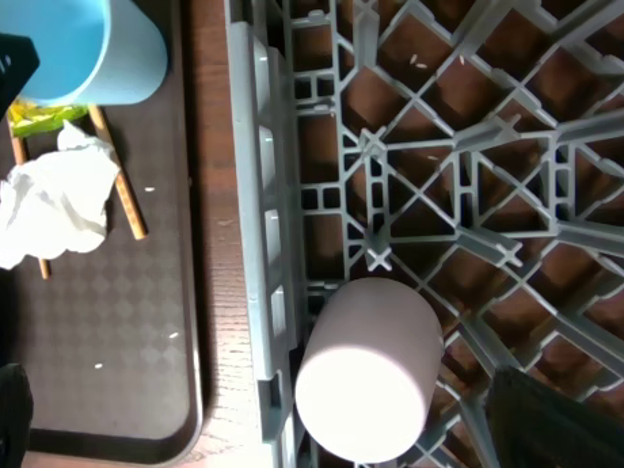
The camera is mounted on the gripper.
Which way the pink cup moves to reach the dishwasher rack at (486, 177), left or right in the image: right.
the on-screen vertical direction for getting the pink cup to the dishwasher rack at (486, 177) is up
